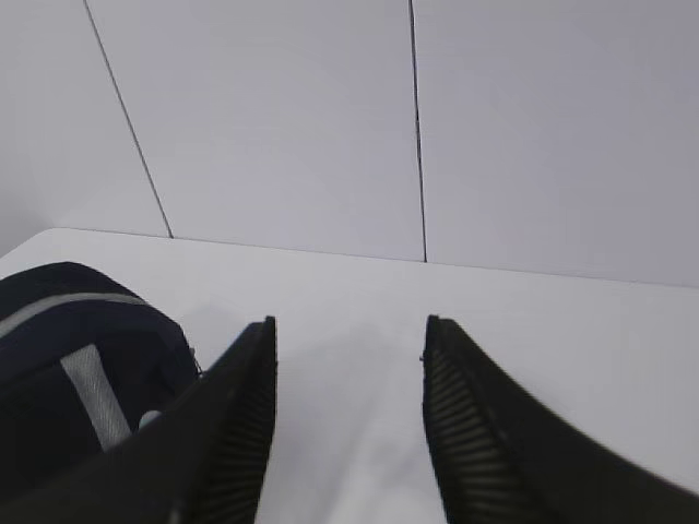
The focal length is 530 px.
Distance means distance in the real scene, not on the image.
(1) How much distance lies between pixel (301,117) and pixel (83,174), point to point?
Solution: approximately 40.5 cm
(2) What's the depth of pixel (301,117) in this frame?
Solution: approximately 62.8 cm
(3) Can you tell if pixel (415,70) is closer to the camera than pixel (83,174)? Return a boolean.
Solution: true
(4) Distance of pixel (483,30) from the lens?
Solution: approximately 50.3 cm
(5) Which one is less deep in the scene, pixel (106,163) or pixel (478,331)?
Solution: pixel (478,331)
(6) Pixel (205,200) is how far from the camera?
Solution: approximately 76.4 cm
